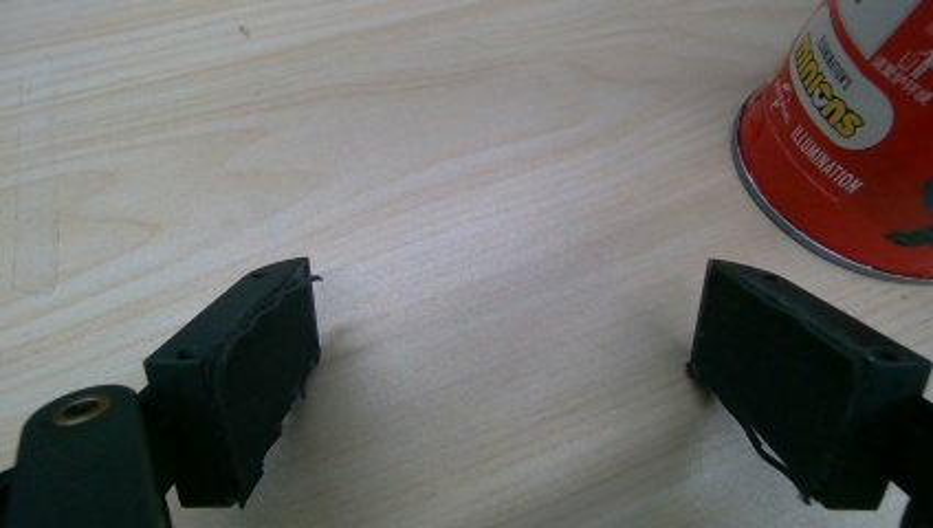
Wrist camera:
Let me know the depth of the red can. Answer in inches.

4 in.

